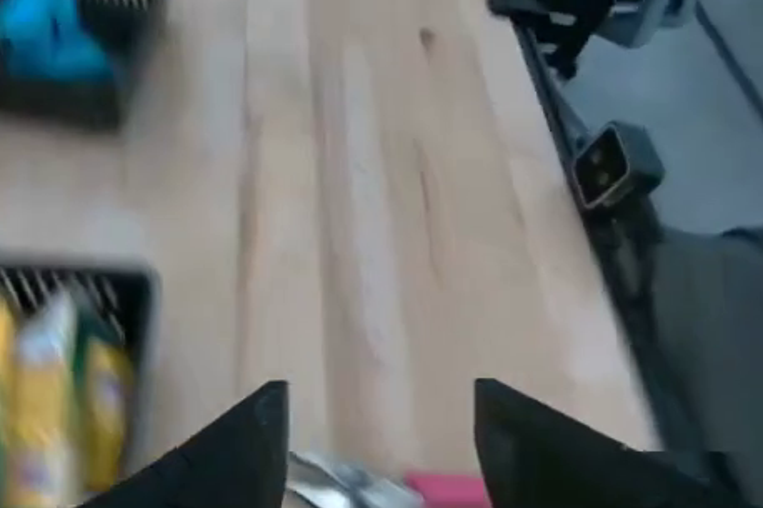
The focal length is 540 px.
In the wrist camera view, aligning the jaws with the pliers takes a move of 1 cm right and 12 cm down.
